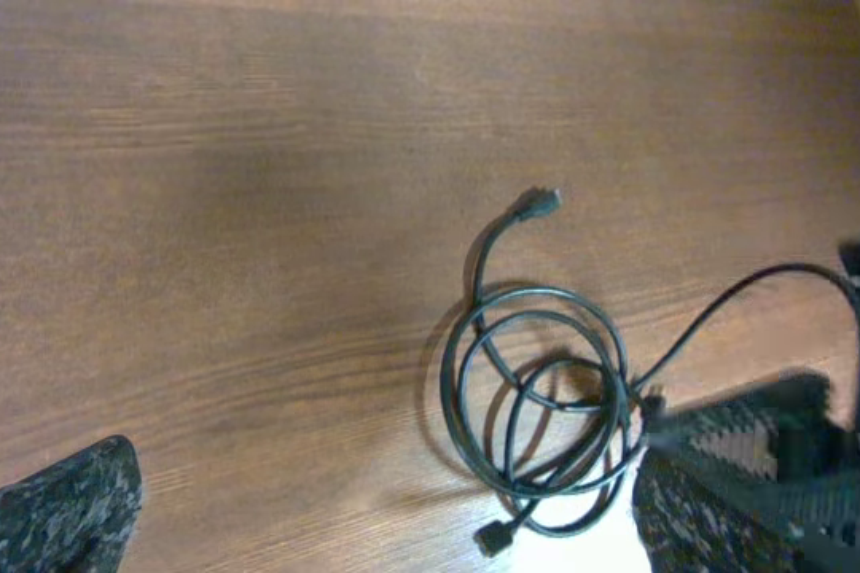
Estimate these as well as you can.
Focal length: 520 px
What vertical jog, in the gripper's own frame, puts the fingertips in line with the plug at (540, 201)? Down: 4.6 centimeters
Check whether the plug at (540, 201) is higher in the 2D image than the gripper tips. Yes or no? Yes
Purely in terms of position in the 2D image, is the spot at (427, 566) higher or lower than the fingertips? Lower
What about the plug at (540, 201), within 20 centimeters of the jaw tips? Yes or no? No
